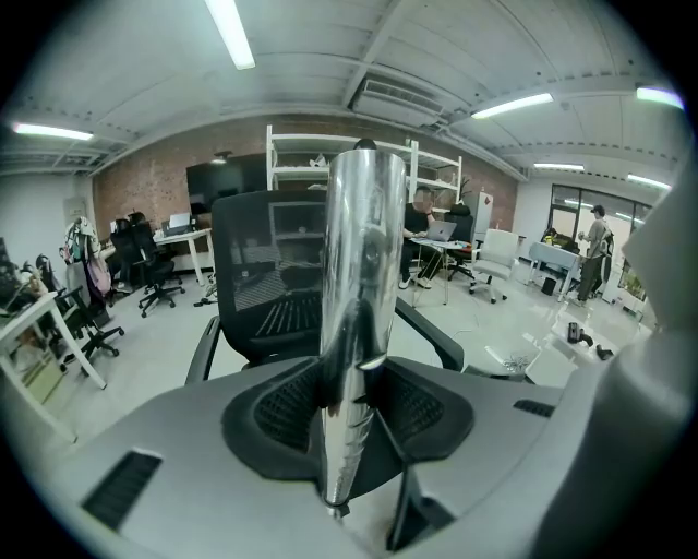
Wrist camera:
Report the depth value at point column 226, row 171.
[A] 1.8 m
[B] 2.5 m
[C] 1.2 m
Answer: [A]
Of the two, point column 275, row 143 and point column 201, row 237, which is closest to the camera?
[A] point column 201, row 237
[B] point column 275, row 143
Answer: [B]
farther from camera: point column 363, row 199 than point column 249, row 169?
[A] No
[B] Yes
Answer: [A]
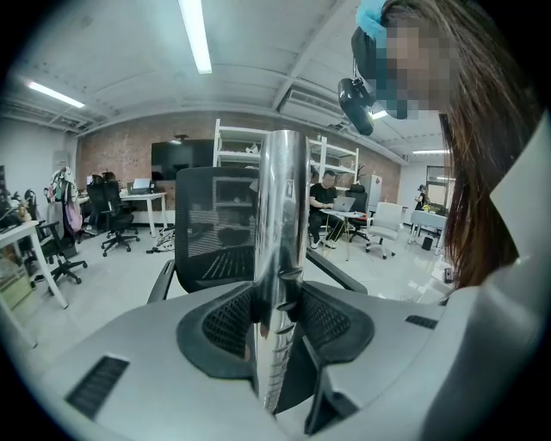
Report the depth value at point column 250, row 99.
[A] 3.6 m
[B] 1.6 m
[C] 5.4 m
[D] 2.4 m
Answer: [D]
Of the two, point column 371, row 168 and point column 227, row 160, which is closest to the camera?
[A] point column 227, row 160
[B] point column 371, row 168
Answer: [A]
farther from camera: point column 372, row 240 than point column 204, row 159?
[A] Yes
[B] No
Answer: [A]
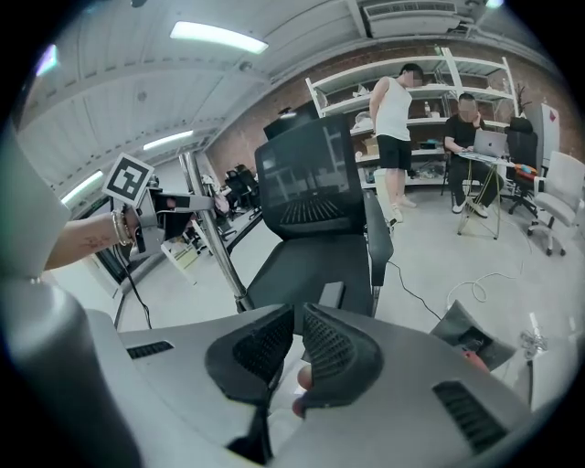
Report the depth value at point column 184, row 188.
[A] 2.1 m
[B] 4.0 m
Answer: [B]
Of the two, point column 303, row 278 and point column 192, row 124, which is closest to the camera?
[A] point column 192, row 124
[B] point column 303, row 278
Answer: [B]
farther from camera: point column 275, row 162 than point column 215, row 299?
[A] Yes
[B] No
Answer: [B]
